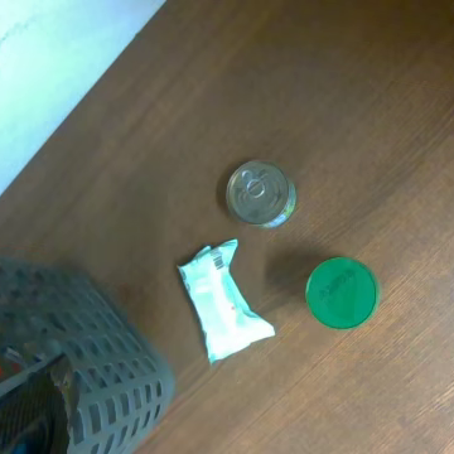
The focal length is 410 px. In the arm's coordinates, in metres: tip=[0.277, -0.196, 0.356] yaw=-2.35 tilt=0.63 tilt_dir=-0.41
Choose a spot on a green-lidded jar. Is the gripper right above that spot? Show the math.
Green-lidded jar: pixel (343, 290)
Going straight down, the gripper lands at: (367, 312)
Gap right in the picture ≈ -0.021 m
Gap up in the picture ≈ 0.020 m
Picture right, in the arm's axes = (cos(yaw), sin(yaw)) = (cos(-2.35), sin(-2.35)) = (-0.703, -0.711)
Picture up, in the arm's axes = (-sin(yaw), cos(yaw)) = (0.711, -0.703)
Move = gap right * picture right + gap up * picture up = -0.021 * (-0.703, -0.711) + 0.020 * (0.711, -0.703) = (0.029, 0.001) m
Target = tip + move = (0.277, -0.196) + (0.029, 0.001) = (0.306, -0.195) m
Length of the move = sqrt(0.029^2 + 0.001^2) = 0.029 m
Lined up (within 0.02 m)? 0.029 >= 0.02, so no
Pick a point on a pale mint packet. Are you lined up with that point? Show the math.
Pale mint packet: pixel (233, 327)
Going straight down, the gripper lands at: (367, 312)
Gap right in the picture ≈ -0.149 m
Gap up in the picture ≈ -0.021 m
Picture right, in the arm's axes = (cos(yaw), sin(yaw)) = (cos(-2.35), sin(-2.35)) = (-0.703, -0.711)
Picture up, in the arm's axes = (-sin(yaw), cos(yaw)) = (0.711, -0.703)
Move = gap right * picture right + gap up * picture up = -0.149 * (-0.703, -0.711) + (-0.021) * (0.711, -0.703) = (0.090, 0.121) m
Target = tip + move = (0.277, -0.196) + (0.090, 0.121) = (0.367, -0.075) m
Length of the move = sqrt(0.090^2 + 0.121^2) = 0.151 m
Lined up (within 0.02 m)? 0.151 >= 0.02, so no
